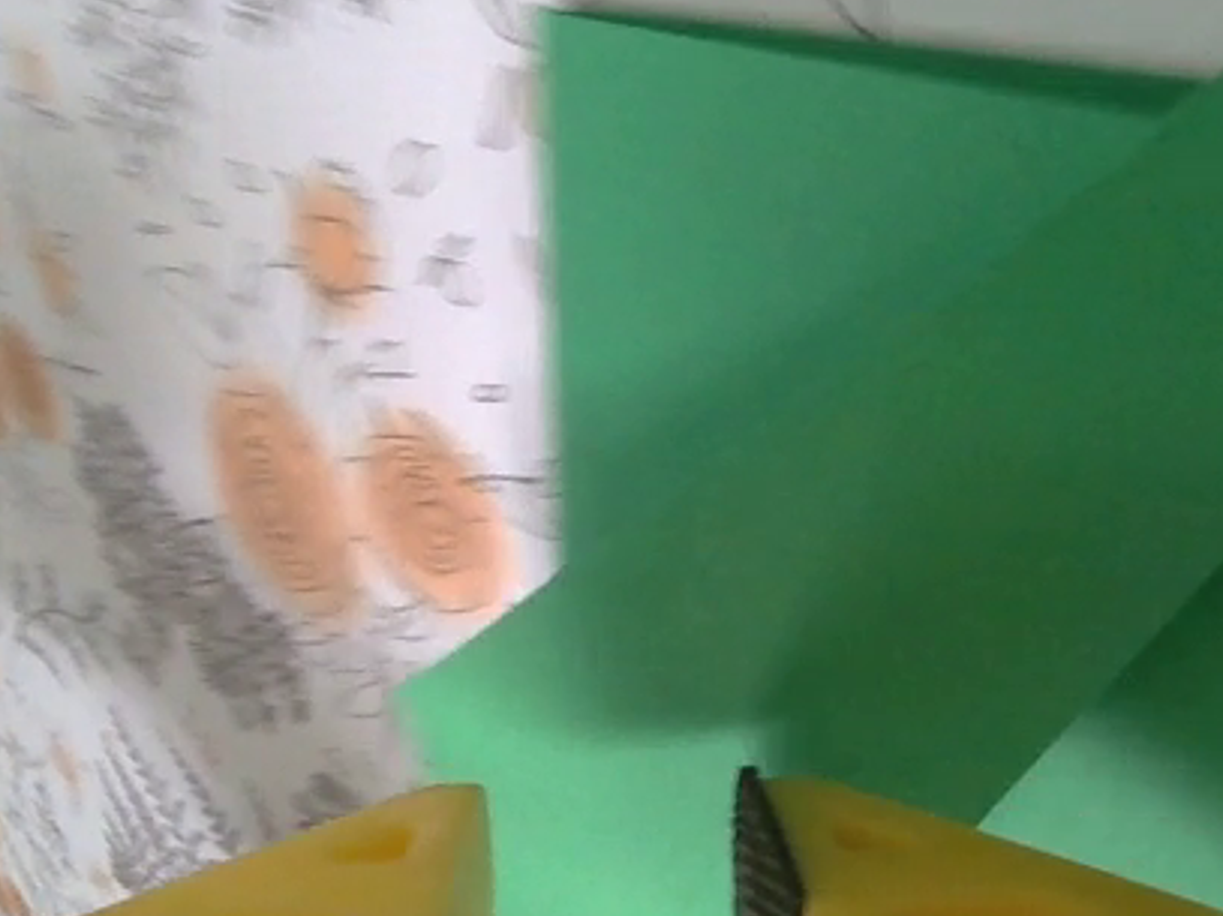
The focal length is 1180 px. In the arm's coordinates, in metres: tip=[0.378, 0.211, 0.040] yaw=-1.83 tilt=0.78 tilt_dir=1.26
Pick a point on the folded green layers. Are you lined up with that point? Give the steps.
Folded green layers: at (990, 479)
Where the gripper would land if lowered vertically: (713, 759)
Gap right in the picture ≈ 0.018 m
Gap up in the picture ≈ 0.031 m
Picture right, in the arm's axes = (cos(yaw), sin(yaw)) = (cos(-1.83), sin(-1.83)) = (-0.256, -0.967)
Picture up, in the arm's axes = (-sin(yaw), cos(yaw)) = (0.967, -0.256)
Move = gap right × picture right + gap up × picture up = 0.018 × (-0.256, -0.967) + 0.031 × (0.967, -0.256) = (0.025, -0.025) m
New position = tip + move = (0.378, 0.211) + (0.025, -0.025) = (0.403, 0.186) m
Length of the move = √(0.025² + (-0.025)²) = 0.035 m
Lined up (within 0.02 m)? 0.035 ≥ 0.02, so no
